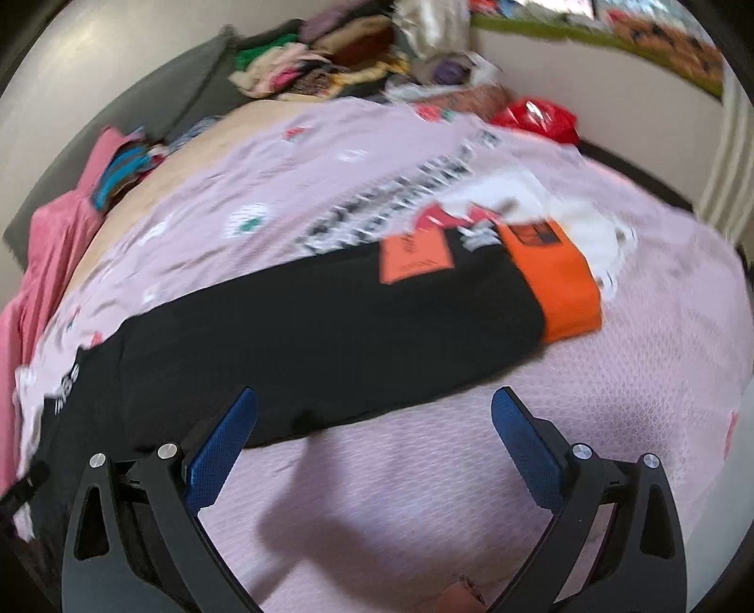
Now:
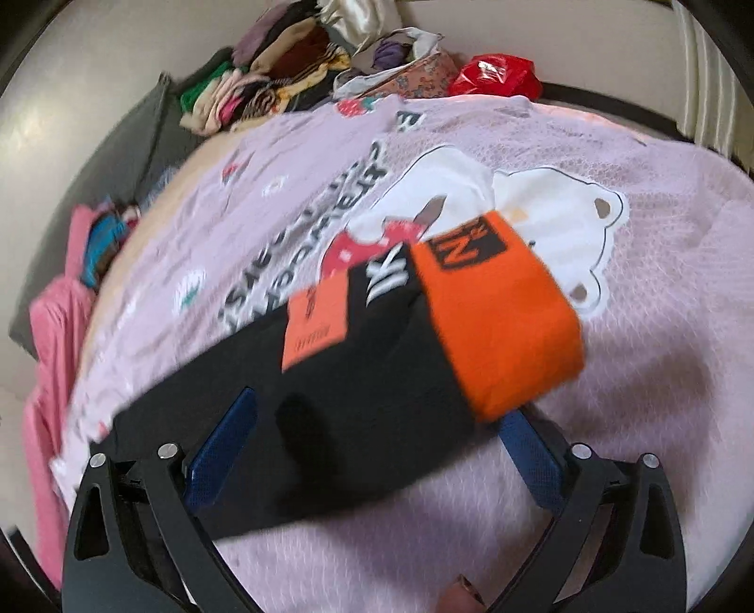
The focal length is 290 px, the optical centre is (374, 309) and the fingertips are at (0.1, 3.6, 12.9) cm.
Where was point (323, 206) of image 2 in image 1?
[415, 181]
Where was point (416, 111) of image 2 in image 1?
[496, 135]
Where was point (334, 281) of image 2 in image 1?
[430, 234]
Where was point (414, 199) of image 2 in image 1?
[493, 197]
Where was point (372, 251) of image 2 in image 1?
[460, 222]
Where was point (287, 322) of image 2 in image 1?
[385, 253]
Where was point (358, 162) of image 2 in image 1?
[445, 159]
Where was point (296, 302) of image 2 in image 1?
[392, 241]
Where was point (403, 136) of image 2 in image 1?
[485, 151]
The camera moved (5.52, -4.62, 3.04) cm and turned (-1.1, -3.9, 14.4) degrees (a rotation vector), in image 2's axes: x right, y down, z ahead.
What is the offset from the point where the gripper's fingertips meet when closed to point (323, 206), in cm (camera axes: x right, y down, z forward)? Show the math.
Same point in image 1: (415, 181)
Lens distortion: small
Without the rotation = (415, 181) rotated by (1.1, 3.9, -14.4) degrees = (401, 164)
Parallax in x = 401 - 323 = 78 px
Pixels from centre = 401 - 374 = 27 px
Depth = (focal length * move right - pixels from centre * move ahead) / parallax = (290 * 5.52 - 27 * 3.04) / 78 = (1600.8 - 82.08) / 78 = 1518.72 / 78 = 19.5 cm
Right of the camera ~ -3.6 cm
Down from the camera ~ -7.3 cm
From the fingertips = (right, down, depth) - fingertips = (-3.6, -7.3, 19.5) - (0.1, 3.6, 12.9) = (-3.7, -10.9, 6.6) cm
Would closing now pinch that exact spot? no
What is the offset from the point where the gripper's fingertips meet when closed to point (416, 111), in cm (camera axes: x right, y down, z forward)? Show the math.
Same point in image 1: (496, 135)
Lens distortion: too large to triangulate
Estimated depth ~ 19.5 cm
Right of the camera ~ 3.4 cm
Down from the camera ~ -16.3 cm
From the fingertips = (right, down, depth) - fingertips = (3.4, -16.3, 19.5) - (0.1, 3.6, 12.9) = (3.3, -19.9, 6.6) cm
Would closing now pinch that exact spot? no
